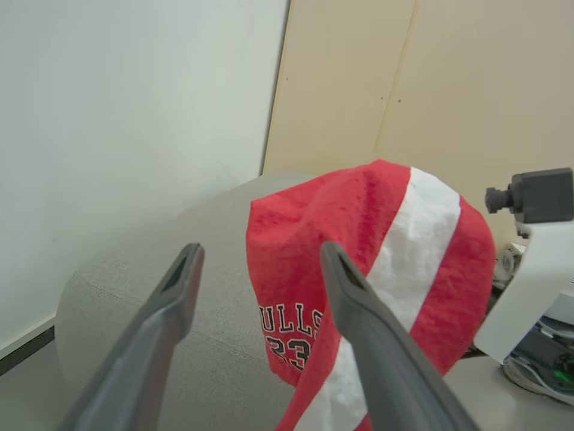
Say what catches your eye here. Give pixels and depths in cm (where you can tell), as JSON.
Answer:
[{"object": "beige panel", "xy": [469, 77], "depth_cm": 142.8}, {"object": "garment", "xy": [367, 227]}]

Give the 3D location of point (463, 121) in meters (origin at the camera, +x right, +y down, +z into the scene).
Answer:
(0.838, -0.448, 1.484)

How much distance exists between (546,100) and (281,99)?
1220mm

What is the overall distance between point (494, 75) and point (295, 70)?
0.912 metres

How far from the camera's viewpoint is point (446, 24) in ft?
4.521

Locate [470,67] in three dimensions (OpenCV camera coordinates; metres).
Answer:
(0.831, -0.671, 1.417)

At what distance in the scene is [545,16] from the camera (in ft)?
4.269

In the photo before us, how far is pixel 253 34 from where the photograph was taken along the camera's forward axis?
1.231 meters

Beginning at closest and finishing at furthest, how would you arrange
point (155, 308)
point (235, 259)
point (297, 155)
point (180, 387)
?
point (155, 308) < point (180, 387) < point (235, 259) < point (297, 155)

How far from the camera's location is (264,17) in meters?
1.297

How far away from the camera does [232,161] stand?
4.481 ft

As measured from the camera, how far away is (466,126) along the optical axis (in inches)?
58.60

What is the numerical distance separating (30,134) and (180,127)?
1.543 ft

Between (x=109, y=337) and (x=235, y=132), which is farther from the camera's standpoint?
(x=235, y=132)

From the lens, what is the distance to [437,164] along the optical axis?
156.4 centimetres

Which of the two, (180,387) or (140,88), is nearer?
(180,387)

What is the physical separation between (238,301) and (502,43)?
1646 millimetres

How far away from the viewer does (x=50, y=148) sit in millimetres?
541
